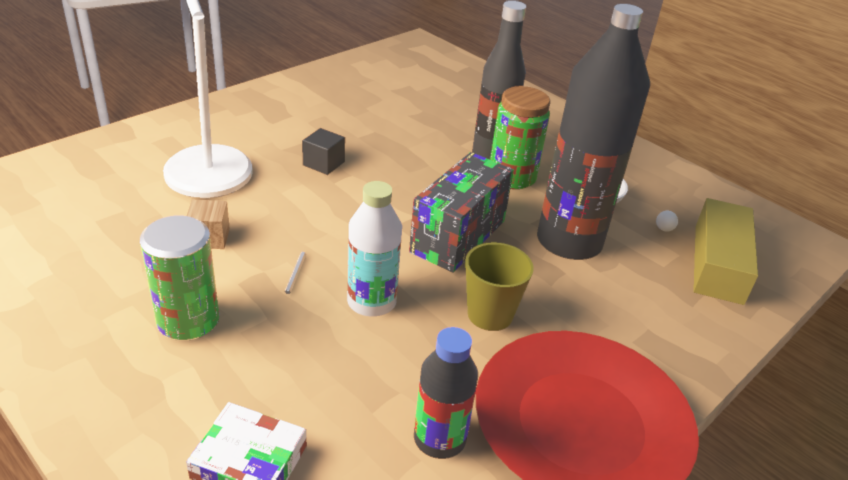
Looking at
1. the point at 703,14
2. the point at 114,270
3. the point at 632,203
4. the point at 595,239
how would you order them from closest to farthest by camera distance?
the point at 114,270 → the point at 595,239 → the point at 632,203 → the point at 703,14

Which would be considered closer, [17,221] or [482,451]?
[482,451]

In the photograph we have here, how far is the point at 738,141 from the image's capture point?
2.169m

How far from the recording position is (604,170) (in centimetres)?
87.5

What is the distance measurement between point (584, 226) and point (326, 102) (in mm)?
512

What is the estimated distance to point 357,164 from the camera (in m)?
1.092

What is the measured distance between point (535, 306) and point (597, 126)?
218 millimetres

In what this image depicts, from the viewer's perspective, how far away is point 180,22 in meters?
3.162

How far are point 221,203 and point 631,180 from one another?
590 mm

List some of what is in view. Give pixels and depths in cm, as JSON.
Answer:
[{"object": "bottle", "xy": [595, 140], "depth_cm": 85.2}]

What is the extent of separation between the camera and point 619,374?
797 millimetres

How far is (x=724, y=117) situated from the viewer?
217.2 centimetres

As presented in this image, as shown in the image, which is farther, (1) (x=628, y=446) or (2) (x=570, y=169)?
(2) (x=570, y=169)

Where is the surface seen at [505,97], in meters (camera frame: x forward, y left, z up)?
(1.008, -0.109, 0.191)

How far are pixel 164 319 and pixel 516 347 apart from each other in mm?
369

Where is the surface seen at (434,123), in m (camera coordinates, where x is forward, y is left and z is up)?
(1.203, -0.017, 0.186)

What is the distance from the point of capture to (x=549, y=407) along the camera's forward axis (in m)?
0.761

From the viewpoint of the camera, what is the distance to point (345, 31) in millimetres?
3225
